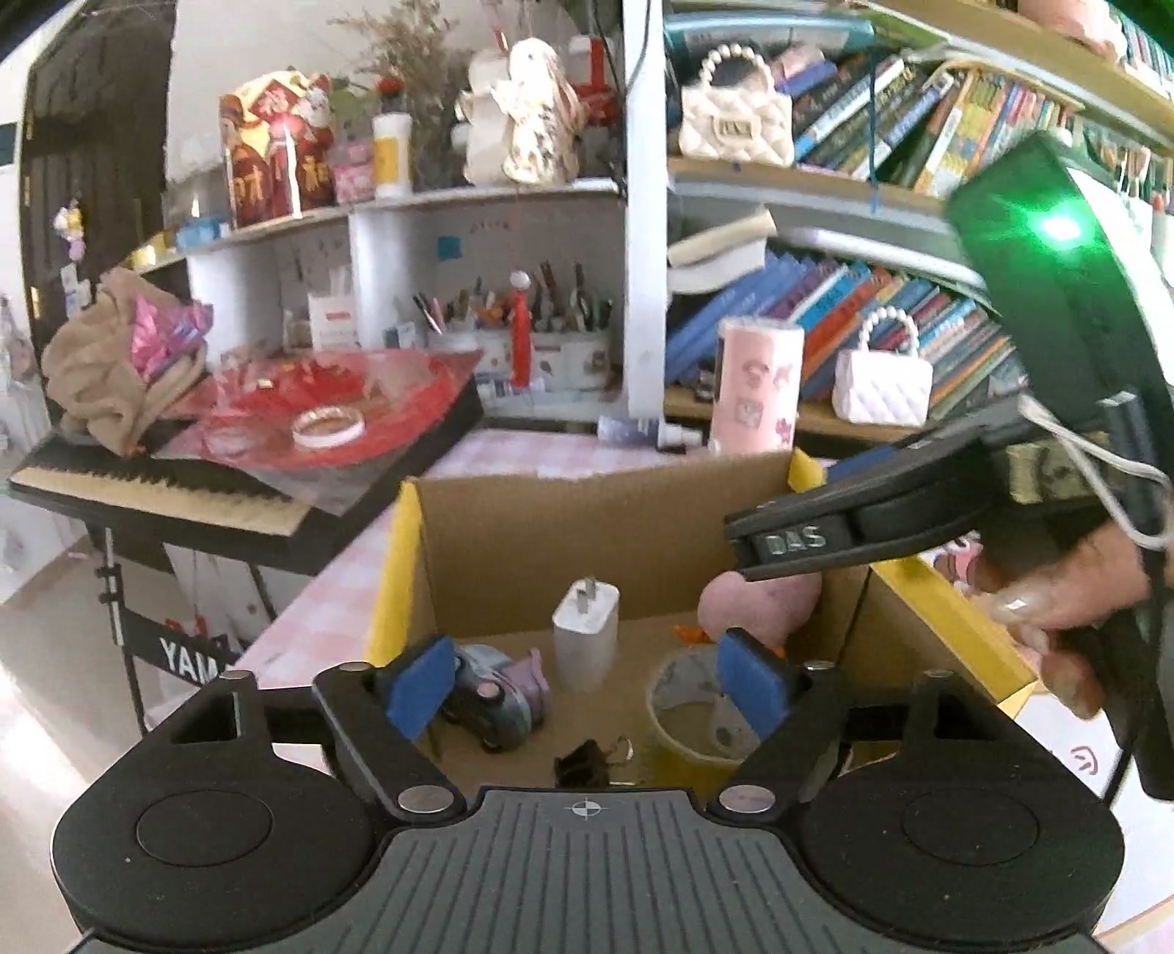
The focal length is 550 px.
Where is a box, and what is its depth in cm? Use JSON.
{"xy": [470, 536], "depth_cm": 30.7}
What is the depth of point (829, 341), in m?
0.606
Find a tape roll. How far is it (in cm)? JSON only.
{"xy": [698, 720], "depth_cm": 27.1}
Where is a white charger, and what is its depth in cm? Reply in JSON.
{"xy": [585, 628], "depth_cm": 28.4}
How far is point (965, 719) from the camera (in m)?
0.071
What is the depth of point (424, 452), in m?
0.551
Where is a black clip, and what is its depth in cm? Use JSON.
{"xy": [588, 764], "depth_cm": 24.7}
